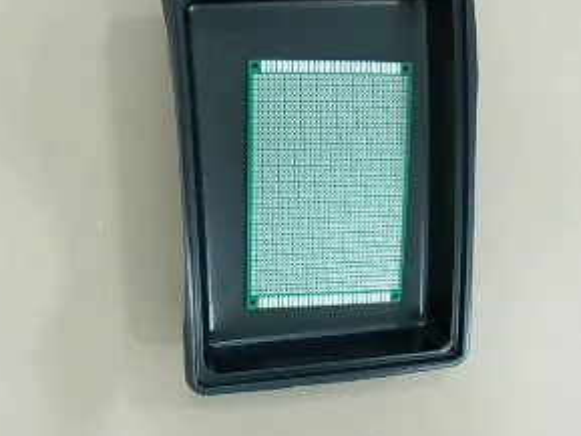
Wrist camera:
Operator: Estimate the camera's range to pixel (368, 334).
Robot: 364 mm
Operator: How far is pixel (469, 75) from where the picture was taken?
Robot: 321 mm
Operator: Between pixel (83, 316) and pixel (278, 211), what's the distance?
Robot: 107 mm
Operator: How far off is pixel (469, 75) from pixel (368, 334)?
Robot: 137 mm
Operator: Taking depth into account, what's the distance between pixel (370, 47) and pixel (149, 169)?
Robot: 119 mm
Operator: Depth to pixel (83, 316), please.
Robot: 336 mm
Operator: How far does the camera sit from pixel (29, 346)?
Robot: 334 mm
Operator: What distance separates pixel (370, 47) from the camera?
Robot: 335 mm
